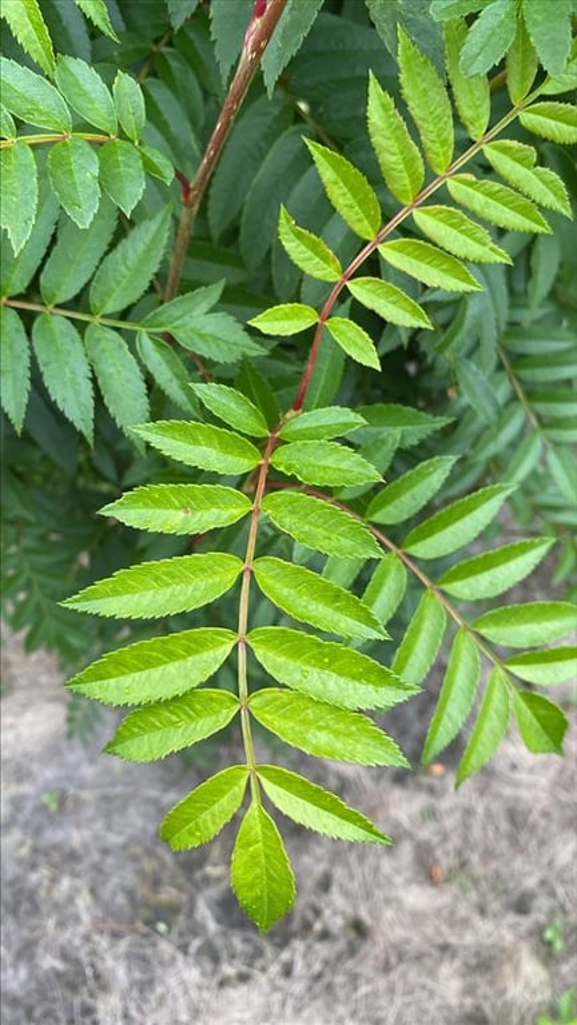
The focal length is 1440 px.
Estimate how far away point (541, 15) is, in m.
0.41
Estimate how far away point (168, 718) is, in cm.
42.4
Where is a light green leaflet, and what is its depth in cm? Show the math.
Location: (159, 587)
Edges: (66, 606), (241, 569)
Size in the image = sqrt((241 - 66)^2 + (606 - 569)^2) = 179 px
Actual size: about 5.3 cm
Depth = focal length * actual size / size in the image = 1440 * 5.3 / 179 = 42.6 cm
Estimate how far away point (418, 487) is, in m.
0.52
